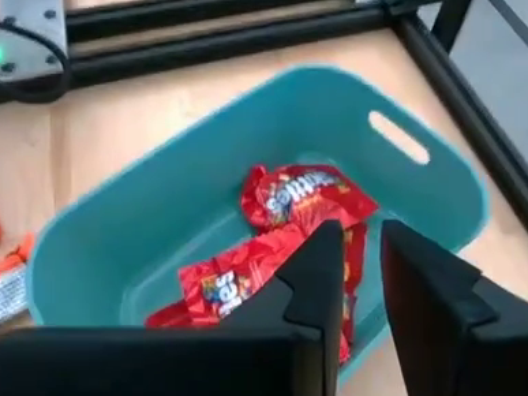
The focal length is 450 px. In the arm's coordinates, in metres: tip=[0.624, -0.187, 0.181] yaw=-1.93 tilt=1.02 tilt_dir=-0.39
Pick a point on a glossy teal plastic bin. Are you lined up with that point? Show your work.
Glossy teal plastic bin: pixel (427, 204)
Where the gripper would land if lowered vertically: (322, 382)
Gap right in the image ~ 0.062 m
Gap up in the image ~ 0.093 m
Image right, in the arm's axes = (cos(yaw), sin(yaw)) = (cos(-1.93), sin(-1.93)) = (-0.352, -0.936)
Image up, in the arm's axes = (-sin(yaw), cos(yaw)) = (0.936, -0.352)
Move = gap right * image right + gap up * image up = 0.062 * (-0.352, -0.936) + 0.093 * (0.936, -0.352) = (0.065, -0.091) m
Target = tip + move = (0.624, -0.187) + (0.065, -0.091) = (0.689, -0.278) m
Length of the move = sqrt(0.065**2 + (-0.091)**2) = 0.112 m
Lined up (within 0.02 m)? 0.112 >= 0.02, so no
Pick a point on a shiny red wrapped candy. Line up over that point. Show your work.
Shiny red wrapped candy: pixel (298, 204)
Where the gripper would land if lowered vertically: (322, 382)
Gap right in the image ~ -0.017 m
Gap up in the image ~ 0.097 m
Image right, in the arm's axes = (cos(yaw), sin(yaw)) = (cos(-1.93), sin(-1.93)) = (-0.352, -0.936)
Image up, in the arm's axes = (-sin(yaw), cos(yaw)) = (0.936, -0.352)
Move = gap right * image right + gap up * image up = -0.017 * (-0.352, -0.936) + 0.097 * (0.936, -0.352) = (0.097, -0.018) m
Target = tip + move = (0.624, -0.187) + (0.097, -0.018) = (0.721, -0.205) m
Length of the move = sqrt(0.097**2 + (-0.018)**2) = 0.099 m
Lined up before moving (within 0.02 m)? 0.099 >= 0.02, so no
